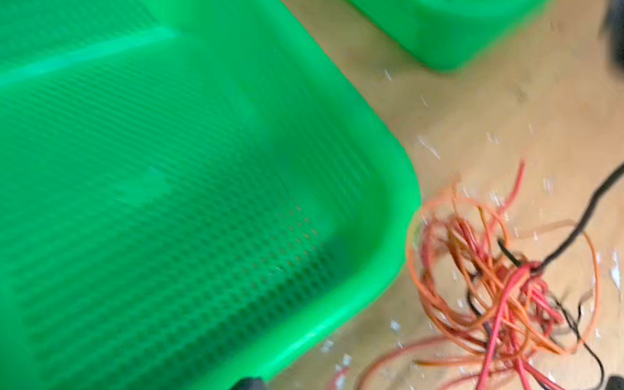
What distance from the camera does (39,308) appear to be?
0.977 ft

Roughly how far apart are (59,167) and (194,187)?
0.310 feet

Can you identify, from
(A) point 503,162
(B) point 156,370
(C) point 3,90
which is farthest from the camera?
(C) point 3,90

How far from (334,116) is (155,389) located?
17.9cm

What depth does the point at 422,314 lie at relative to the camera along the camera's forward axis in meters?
0.270

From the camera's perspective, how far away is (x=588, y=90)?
1.136ft

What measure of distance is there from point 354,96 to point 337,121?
0.059 ft

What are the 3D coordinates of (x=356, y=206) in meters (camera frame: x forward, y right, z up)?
(0.263, 0.031, -0.007)

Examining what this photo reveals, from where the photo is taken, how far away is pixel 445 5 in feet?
0.936

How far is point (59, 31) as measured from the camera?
0.387 m

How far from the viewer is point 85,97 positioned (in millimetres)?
382

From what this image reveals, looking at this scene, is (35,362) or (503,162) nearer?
(35,362)

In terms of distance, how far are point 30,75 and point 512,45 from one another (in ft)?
1.430

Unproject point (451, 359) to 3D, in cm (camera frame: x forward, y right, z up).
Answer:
(25.3, 9.2, -10.2)

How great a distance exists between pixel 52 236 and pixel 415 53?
1.015ft

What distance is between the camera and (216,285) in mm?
292

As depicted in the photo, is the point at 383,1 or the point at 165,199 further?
the point at 383,1

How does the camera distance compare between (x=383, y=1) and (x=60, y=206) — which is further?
(x=383, y=1)

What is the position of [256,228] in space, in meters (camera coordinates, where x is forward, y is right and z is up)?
(0.309, -0.035, -0.022)

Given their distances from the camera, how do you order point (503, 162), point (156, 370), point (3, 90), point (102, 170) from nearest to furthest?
1. point (156, 370)
2. point (503, 162)
3. point (102, 170)
4. point (3, 90)

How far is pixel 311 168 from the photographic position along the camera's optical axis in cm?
30.5

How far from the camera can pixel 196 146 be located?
1.144ft

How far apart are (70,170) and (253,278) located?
0.520 ft
